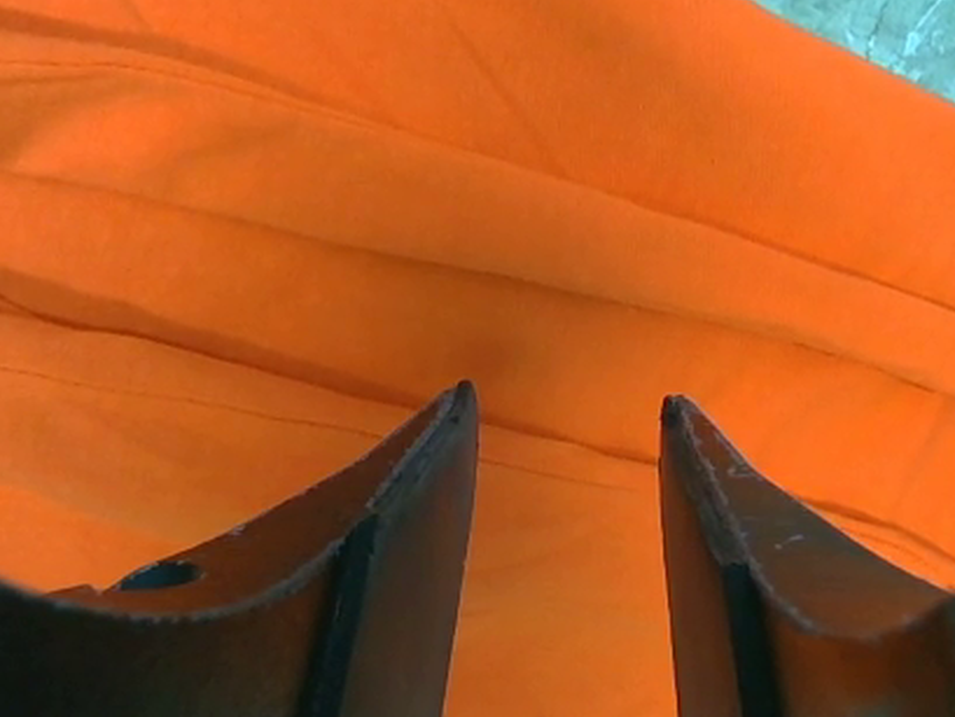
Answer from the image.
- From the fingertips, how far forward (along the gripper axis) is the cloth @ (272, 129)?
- 7.5 centimeters ahead.
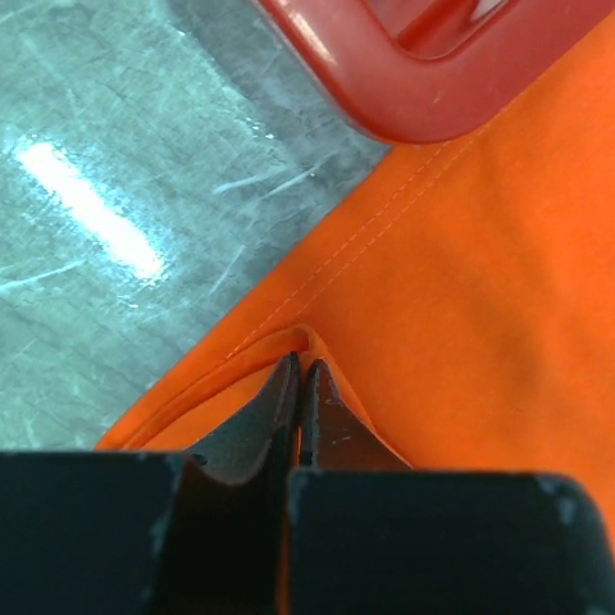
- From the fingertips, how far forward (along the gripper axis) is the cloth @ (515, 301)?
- 4.0 centimeters ahead.
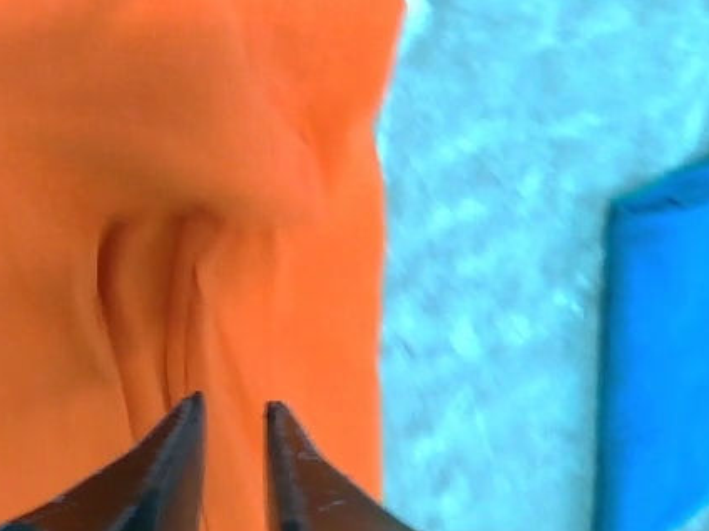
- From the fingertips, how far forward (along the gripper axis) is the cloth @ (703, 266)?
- 16.7 centimeters ahead.
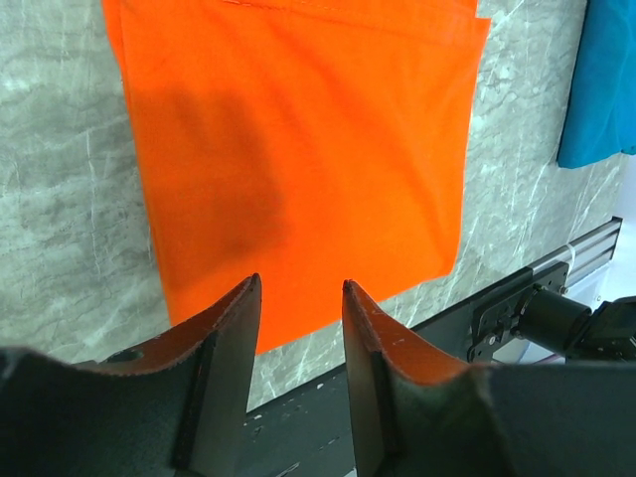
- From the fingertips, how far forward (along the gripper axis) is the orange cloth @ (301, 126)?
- 9.6 centimeters ahead.
